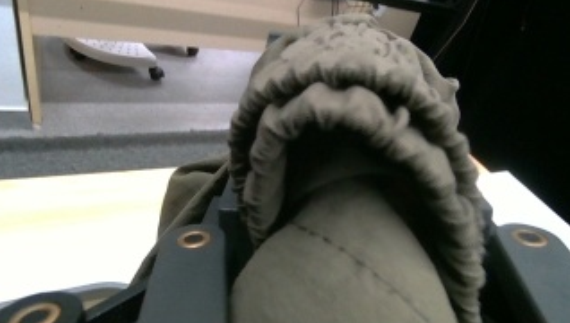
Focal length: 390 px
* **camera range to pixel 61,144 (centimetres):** 131
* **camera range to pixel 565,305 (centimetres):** 6
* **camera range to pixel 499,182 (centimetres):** 65
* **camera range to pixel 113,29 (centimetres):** 129
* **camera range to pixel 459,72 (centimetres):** 150
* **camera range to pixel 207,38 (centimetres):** 145
